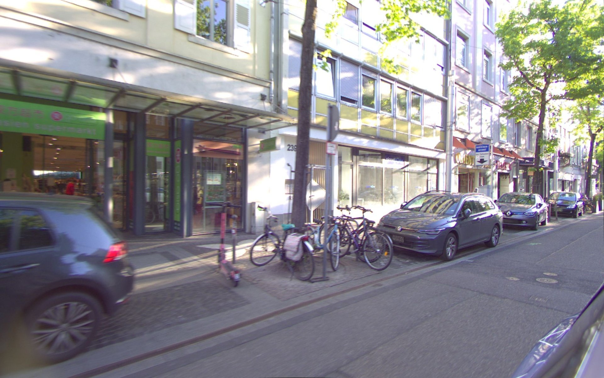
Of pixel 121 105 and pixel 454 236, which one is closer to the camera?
pixel 454 236

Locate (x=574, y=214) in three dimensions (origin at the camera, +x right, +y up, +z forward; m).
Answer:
(17.19, -1.72, 19.41)

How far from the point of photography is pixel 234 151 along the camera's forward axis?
30.3ft

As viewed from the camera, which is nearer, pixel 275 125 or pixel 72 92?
pixel 72 92

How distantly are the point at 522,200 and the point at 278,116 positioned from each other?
11199mm

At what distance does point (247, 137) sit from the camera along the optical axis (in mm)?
9509

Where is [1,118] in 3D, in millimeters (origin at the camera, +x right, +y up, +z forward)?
(-5896, 1273, 6205)

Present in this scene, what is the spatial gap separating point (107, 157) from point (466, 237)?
341 inches

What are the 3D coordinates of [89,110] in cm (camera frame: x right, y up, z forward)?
(-557, 192, 835)

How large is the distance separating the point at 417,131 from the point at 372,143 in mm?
4274

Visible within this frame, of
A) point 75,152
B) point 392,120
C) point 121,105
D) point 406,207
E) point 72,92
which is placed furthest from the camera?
point 75,152

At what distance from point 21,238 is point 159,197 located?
632 cm

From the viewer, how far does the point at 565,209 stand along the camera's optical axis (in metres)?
18.5

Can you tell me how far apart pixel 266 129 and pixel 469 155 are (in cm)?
1583

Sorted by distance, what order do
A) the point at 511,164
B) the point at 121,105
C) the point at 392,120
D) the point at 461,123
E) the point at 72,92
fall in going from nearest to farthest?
the point at 72,92, the point at 121,105, the point at 392,120, the point at 461,123, the point at 511,164

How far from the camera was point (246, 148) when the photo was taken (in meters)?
9.52

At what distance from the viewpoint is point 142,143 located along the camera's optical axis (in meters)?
8.45

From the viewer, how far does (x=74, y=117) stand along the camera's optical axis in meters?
6.92

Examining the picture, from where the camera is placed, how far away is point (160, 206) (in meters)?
8.83

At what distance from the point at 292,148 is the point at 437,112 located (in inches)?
416

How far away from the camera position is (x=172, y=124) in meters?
8.89

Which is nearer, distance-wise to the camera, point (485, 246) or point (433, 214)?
point (433, 214)

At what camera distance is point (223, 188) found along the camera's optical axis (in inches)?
446
